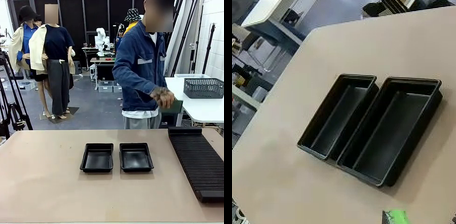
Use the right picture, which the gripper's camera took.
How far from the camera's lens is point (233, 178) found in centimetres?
100.8

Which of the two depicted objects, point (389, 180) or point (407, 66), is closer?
point (389, 180)

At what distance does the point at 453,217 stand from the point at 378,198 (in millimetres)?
167

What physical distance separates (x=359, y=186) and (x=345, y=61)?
397mm

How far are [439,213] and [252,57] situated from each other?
4290mm

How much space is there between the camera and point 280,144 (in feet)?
2.988

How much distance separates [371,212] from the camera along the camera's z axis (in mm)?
549

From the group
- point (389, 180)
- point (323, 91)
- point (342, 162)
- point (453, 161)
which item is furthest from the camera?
point (323, 91)

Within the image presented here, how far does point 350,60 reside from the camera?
89.3 centimetres

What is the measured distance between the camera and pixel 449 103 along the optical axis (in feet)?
1.840

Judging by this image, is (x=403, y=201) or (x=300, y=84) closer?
(x=403, y=201)

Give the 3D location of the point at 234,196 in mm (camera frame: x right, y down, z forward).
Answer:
(-293, 227, 943)

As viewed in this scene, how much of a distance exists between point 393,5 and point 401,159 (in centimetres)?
138.5

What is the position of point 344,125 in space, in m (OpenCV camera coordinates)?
(0.000, 0.027, 0.746)

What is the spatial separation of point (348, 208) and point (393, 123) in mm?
164

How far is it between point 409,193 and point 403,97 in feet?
0.638

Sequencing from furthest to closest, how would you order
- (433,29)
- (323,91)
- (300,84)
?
1. (300,84)
2. (323,91)
3. (433,29)

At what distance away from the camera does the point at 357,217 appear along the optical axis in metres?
0.567

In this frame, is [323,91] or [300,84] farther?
[300,84]

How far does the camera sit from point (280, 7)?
1.988m

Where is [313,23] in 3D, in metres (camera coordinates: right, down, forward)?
(-0.316, -0.957, 3.902)

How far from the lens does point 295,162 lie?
2.645 feet

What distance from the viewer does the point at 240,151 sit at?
1.083 m
